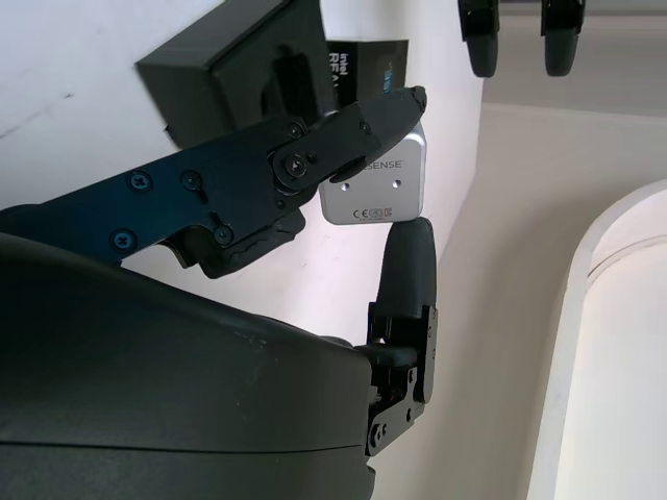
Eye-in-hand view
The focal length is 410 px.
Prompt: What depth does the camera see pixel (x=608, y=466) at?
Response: Its depth is about 78.3 cm.

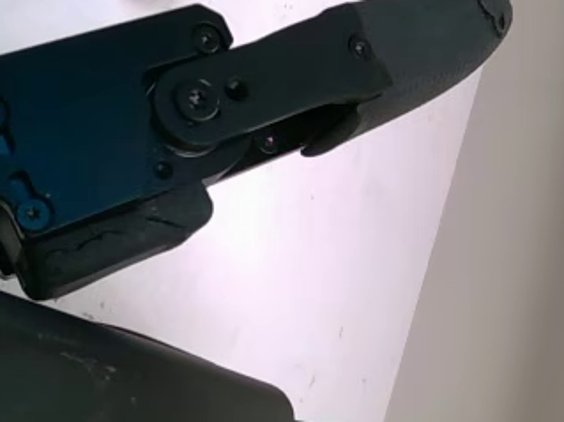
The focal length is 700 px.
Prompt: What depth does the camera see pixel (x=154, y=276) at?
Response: Its depth is about 31.2 cm.

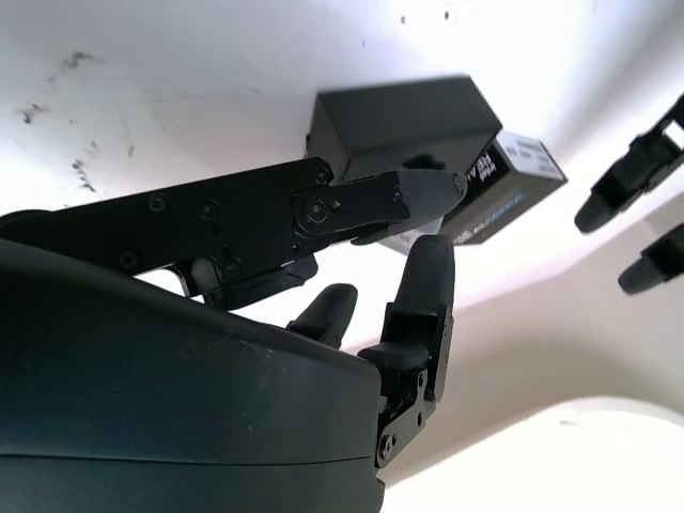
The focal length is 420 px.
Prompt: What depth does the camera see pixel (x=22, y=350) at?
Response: Its depth is about 4.4 cm.

